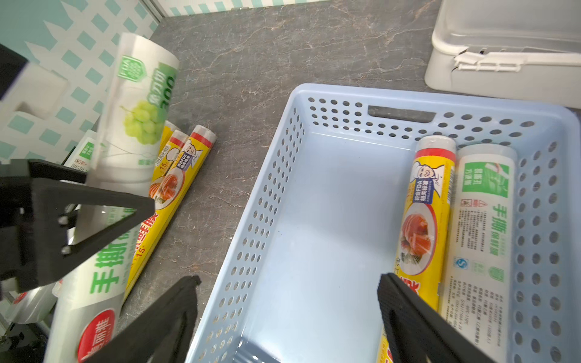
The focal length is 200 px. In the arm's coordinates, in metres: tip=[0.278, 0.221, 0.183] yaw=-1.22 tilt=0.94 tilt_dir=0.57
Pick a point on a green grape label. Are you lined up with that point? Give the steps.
Green grape label: at (135, 110)
Going straight down, the gripper lands at: (327, 285)
Error right in the picture ≈ -0.121 m
Error up in the picture ≈ 0.117 m
Picture right, in the arm's axes = (cos(yaw), sin(yaw)) = (cos(-1.22), sin(-1.22)) = (0.344, -0.939)
Picture up, in the arm's axes = (-sin(yaw), cos(yaw)) = (0.939, 0.344)
Move = error right * picture right + error up * picture up = -0.121 * (0.344, -0.939) + 0.117 * (0.939, 0.344) = (0.068, 0.154) m
Target = tip + move = (0.278, 0.221) + (0.068, 0.154) = (0.346, 0.375) m
Length of the move = sqrt(0.068^2 + 0.154^2) = 0.168 m
Lined up (within 0.02 m)? 0.168 >= 0.02, so no
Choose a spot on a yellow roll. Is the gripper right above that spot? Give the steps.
Yellow roll: at (421, 226)
Going straight down, the gripper lands at: (327, 285)
Error right in the picture ≈ 0.103 m
Error up in the picture ≈ 0.052 m
Picture right, in the arm's axes = (cos(yaw), sin(yaw)) = (cos(-1.22), sin(-1.22)) = (0.344, -0.939)
Picture up, in the arm's axes = (-sin(yaw), cos(yaw)) = (0.939, 0.344)
Move = error right * picture right + error up * picture up = 0.103 * (0.344, -0.939) + 0.052 * (0.939, 0.344) = (0.084, -0.079) m
Target = tip + move = (0.278, 0.221) + (0.084, -0.079) = (0.362, 0.142) m
Length of the move = sqrt(0.084^2 + (-0.079)^2) = 0.115 m
Lined up (within 0.02 m)? 0.115 >= 0.02, so no
